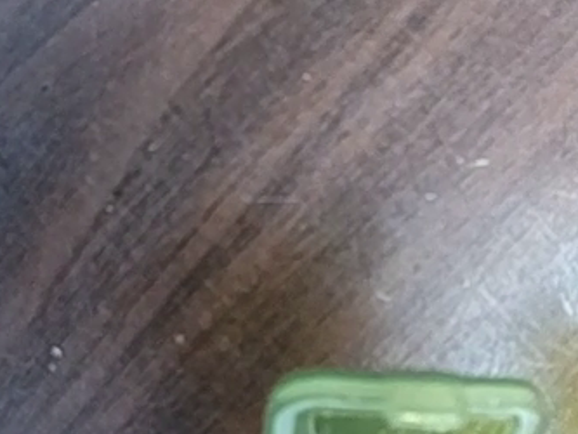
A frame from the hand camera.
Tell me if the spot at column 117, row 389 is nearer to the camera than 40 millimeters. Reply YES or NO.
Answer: NO
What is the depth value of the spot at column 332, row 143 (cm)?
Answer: around 9.1 centimeters
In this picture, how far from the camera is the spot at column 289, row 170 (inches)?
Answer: around 3.6 inches
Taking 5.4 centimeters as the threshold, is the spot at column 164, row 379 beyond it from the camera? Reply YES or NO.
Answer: YES
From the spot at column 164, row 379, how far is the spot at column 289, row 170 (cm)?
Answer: around 4.0 centimeters
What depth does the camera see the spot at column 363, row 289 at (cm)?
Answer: around 9.2 centimeters
